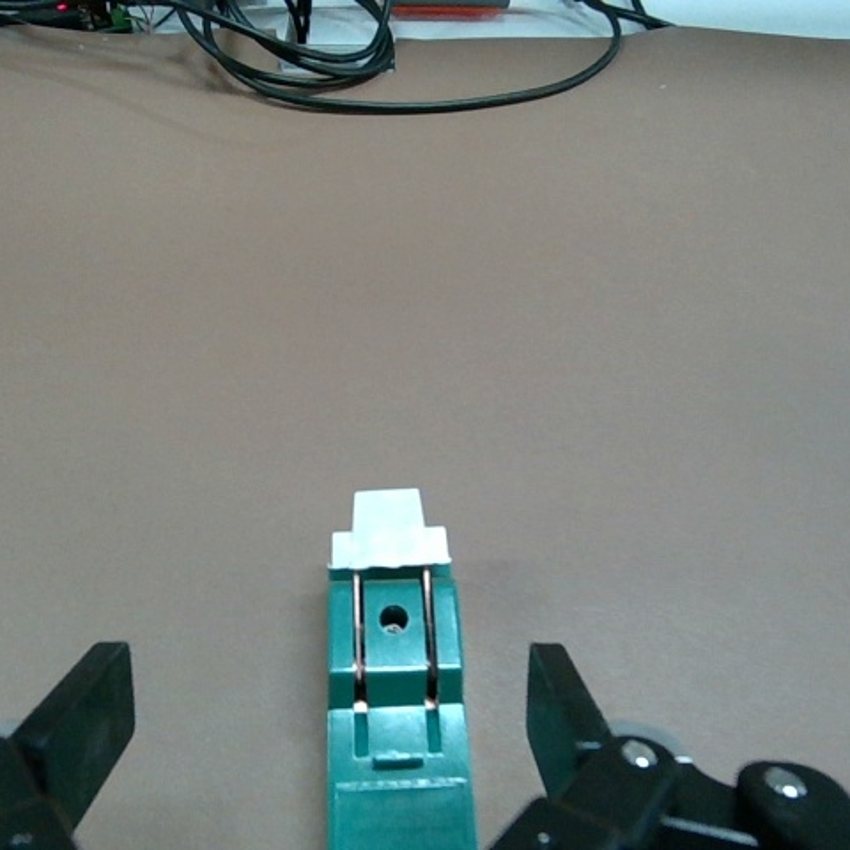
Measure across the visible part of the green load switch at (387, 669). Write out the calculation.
Real size ≈ 3.9 cm
Edge pixels: (330, 669), (461, 669)
Size in the image = 461 - 330 = 131 px
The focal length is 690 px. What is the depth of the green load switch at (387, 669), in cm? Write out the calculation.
Depth = focal length × real size / size in the image = 690 × 3.9 / 131 = 20.5 cm
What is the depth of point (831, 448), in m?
0.300
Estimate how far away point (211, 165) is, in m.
0.400
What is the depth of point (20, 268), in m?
0.355
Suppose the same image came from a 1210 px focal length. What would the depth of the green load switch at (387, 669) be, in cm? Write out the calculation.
Depth = focal length × real size / size in the image = 1210 × 3.9 / 131 = 36.0 cm
